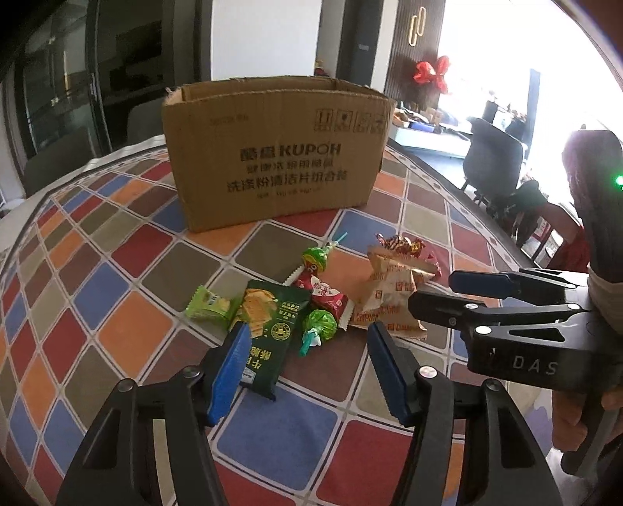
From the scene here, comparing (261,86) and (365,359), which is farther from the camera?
(261,86)

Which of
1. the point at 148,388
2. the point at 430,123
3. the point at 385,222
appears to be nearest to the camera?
the point at 148,388

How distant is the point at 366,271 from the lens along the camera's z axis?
236mm

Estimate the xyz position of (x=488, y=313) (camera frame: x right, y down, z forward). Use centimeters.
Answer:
(8.3, 2.3, 8.7)

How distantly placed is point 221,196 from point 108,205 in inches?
10.03

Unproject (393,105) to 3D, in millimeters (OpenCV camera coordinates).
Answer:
(89, -167, 199)

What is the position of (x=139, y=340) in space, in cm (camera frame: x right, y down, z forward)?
(-14.7, 6.6, 16.3)

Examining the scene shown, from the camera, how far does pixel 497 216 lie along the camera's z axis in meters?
0.53

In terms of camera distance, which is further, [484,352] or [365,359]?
[365,359]

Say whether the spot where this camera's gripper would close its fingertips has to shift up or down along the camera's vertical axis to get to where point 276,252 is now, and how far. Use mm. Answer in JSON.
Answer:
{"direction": "up", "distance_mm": 47}

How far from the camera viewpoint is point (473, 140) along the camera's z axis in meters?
1.01

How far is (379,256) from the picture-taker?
0.680ft

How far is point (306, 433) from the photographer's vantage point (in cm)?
13.5

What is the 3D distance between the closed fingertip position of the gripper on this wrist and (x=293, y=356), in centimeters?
5.7

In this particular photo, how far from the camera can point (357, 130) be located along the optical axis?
213 mm

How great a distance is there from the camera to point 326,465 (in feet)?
0.39

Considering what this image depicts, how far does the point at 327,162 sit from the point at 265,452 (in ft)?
0.87

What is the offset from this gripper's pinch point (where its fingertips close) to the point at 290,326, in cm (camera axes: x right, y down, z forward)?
(-1.3, 1.0, 4.0)

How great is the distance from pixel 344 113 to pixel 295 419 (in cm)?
26.1

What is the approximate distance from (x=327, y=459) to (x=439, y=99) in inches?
122.59

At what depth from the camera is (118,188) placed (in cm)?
31.9

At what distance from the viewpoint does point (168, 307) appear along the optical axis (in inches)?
7.44

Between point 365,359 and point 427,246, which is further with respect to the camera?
point 427,246

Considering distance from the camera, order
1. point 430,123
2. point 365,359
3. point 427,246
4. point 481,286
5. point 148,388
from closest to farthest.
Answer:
1. point 148,388
2. point 481,286
3. point 365,359
4. point 427,246
5. point 430,123

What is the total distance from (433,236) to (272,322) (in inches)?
9.38

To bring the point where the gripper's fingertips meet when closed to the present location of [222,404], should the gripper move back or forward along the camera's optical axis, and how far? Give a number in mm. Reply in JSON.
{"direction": "back", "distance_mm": 61}

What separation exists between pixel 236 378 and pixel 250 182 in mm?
191
